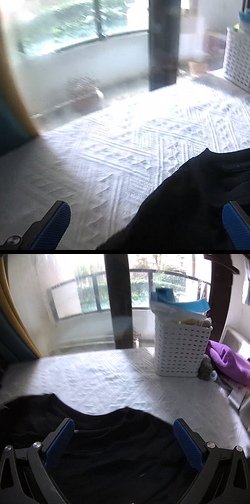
Measure the straight-line distance from the spot at [34, 184] to the shirt @ [206, 236]. Answer in mm.
Answer: 197
How far is the spot at [202, 157] from the spot at [31, 86], in mm?
Answer: 284
Of the two, the spot at [94, 246] and the spot at [196, 14], which is closest to the camera?
Answer: spot at [94, 246]
depth of the shirt @ [206, 236]
Answer in mm.
Answer: 116
Distance of the spot at [96, 223] from camera < 200 millimeters? Return a boolean.
Answer: True
How much distance separates the camera from the spot at [202, 157], in mm?
Answer: 175
